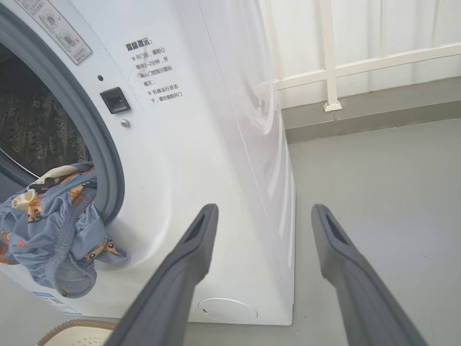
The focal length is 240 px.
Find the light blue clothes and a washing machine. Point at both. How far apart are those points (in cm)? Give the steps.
Light blue clothes: at (51, 230), depth ≈ 27.8 cm
Washing machine: at (219, 120), depth ≈ 20.3 cm
Offset across the image ≈ 24.7 cm
Depth offset = 27.8 - 20.3 = 7.5 cm
Distance = √(offset across the image² + depth offset²) = √(24.7² + 7.5²) = 25.8 cm
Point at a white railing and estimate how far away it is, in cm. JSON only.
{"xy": [408, 56], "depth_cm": 82.3}
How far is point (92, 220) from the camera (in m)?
0.302
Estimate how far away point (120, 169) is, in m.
0.269
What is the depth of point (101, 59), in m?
0.193
